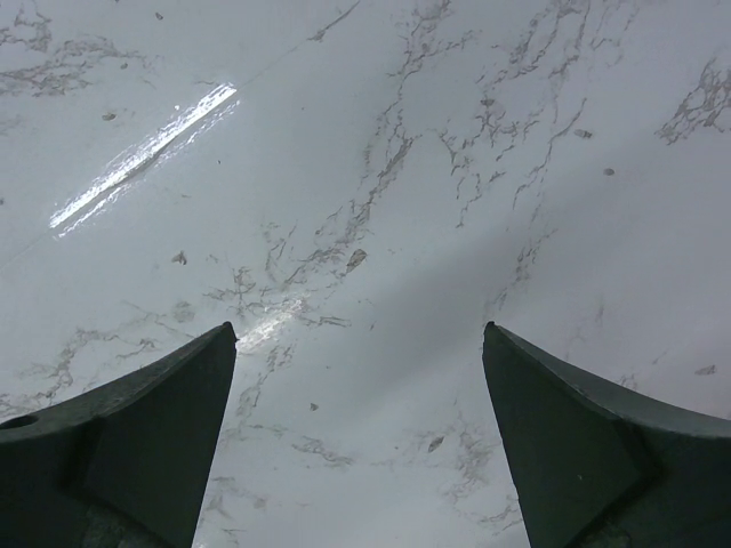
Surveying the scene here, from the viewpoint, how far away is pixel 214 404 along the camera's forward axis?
0.422 feet

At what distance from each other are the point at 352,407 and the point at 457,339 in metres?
0.077

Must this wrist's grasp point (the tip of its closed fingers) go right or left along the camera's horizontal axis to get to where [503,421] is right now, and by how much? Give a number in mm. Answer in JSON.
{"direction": "right", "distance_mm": 43}

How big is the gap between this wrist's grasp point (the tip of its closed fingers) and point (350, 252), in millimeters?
114

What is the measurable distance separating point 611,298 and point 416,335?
119 millimetres

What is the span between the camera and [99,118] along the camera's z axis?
24.0cm

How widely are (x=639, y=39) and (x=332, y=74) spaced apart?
166 mm

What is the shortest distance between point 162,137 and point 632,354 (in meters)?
0.304

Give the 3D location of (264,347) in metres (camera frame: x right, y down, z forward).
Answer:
(-0.059, 0.043, 0.268)

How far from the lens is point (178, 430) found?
10.4cm

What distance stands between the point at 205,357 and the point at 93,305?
0.593ft

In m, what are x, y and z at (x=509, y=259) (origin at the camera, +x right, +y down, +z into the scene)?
(0.085, -0.009, 0.260)

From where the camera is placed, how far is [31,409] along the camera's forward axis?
0.272m

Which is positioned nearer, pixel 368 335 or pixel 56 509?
pixel 56 509

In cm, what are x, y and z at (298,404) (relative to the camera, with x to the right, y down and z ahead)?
(-4.0, 8.0, 27.5)

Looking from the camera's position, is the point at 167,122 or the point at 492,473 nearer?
the point at 167,122

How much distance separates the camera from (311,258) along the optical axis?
25.8 cm

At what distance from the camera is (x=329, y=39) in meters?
0.235

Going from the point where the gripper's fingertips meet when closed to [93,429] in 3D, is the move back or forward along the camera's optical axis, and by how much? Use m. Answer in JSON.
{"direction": "back", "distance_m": 0.077}

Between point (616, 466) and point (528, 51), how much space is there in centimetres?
23.0

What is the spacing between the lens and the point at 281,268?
10.18 inches

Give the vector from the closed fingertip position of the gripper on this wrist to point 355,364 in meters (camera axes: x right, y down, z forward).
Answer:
(-0.003, 0.034, 0.122)

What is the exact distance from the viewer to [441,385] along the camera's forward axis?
27.5 cm

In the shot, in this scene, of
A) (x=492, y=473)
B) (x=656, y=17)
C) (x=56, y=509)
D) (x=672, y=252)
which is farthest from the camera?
(x=492, y=473)

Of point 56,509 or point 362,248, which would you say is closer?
point 56,509

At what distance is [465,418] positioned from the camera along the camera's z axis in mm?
280

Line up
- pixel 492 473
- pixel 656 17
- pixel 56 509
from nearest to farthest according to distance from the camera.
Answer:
pixel 56 509 < pixel 656 17 < pixel 492 473
